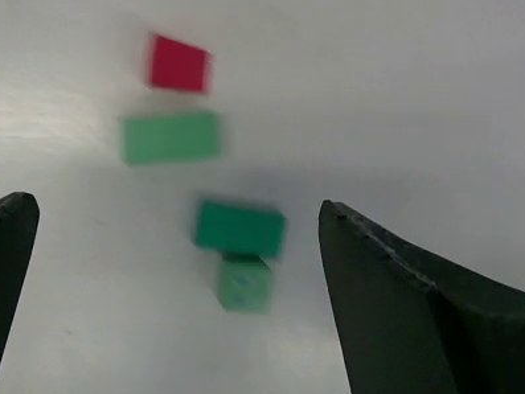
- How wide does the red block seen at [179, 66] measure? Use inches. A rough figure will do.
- Roughly 1 in.
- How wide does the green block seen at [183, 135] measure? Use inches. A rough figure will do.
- Roughly 1 in.
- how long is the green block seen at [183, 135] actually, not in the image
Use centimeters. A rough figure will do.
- That's around 6 cm.
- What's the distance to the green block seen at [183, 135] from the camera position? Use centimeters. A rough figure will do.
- Around 32 cm.
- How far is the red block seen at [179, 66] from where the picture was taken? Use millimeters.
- The depth is 330 mm.
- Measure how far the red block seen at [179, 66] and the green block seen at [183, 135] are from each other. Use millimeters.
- It comes to 45 mm.
